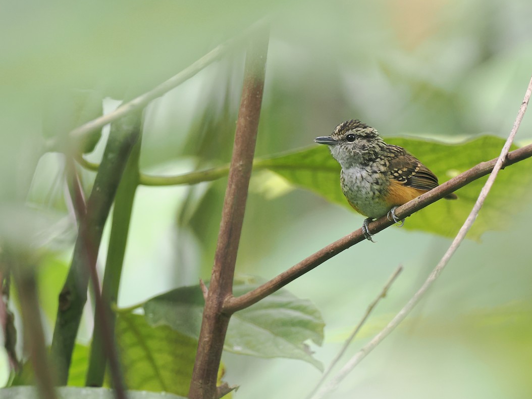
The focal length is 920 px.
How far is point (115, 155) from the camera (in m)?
0.49
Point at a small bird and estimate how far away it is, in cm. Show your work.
Location: (376, 171)
Endpoints: (332, 134), (455, 198)
Size in pixels = √((455 − 332)² + (198 − 134)²) = 139 px
True size ≈ 10.5 cm
Depth = focal length × true size ÷ size in pixels = 920 × 10.5 ÷ 139 = 69.5 cm
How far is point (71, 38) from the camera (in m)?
0.25
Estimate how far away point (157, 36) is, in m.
0.25
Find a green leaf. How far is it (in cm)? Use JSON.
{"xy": [444, 167], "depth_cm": 59.3}
